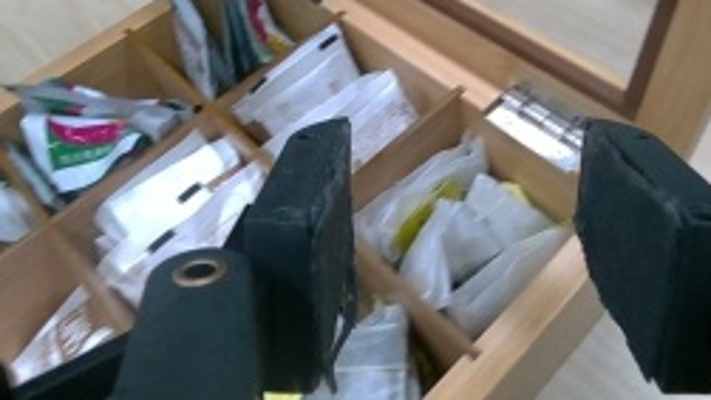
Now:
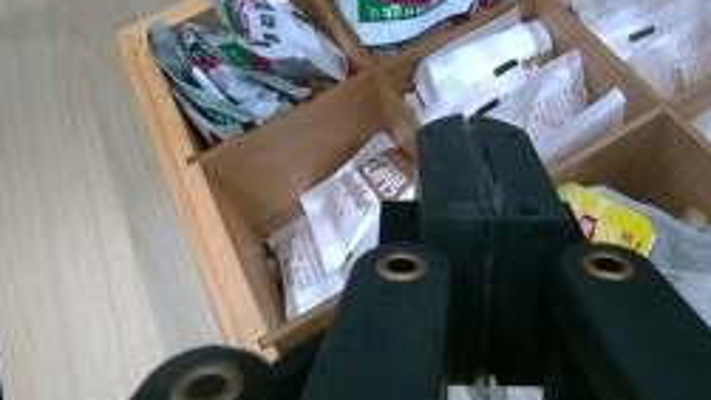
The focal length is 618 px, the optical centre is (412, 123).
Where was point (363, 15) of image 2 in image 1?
[56, 163]
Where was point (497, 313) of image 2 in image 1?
on the gripper
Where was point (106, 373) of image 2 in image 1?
out of view
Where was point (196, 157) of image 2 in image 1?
out of view
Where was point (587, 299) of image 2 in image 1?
on the gripper
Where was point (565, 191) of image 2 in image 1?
hidden
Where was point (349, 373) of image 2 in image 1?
on the gripper
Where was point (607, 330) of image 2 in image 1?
on the gripper
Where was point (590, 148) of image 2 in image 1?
hidden
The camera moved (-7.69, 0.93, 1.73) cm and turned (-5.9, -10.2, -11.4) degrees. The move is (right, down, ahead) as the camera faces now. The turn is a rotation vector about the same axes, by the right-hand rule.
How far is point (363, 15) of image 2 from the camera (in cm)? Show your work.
In image 1: (56, 163)
Lens distortion: small
With the camera's turn undone = (56, 163) rotated by (5.9, 10.2, 11.4) degrees = (194, 44)
Disparity in x = 194 - 363 = -169 px
Pixels from centre = 194 - 412 = -218 px
Depth = (focal length * move right - pixels from centre * move ahead) / disparity = (618 * (-7.69) - (-218) * 1.73) / (-169) = (-4752.42 - (-377.14)) / (-169) = -4375.28 / (-169) = 25.9 cm
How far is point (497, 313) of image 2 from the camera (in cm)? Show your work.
In image 1: it moves with the camera, so can't triangulate
Depth by eye ≈ 8.2 cm
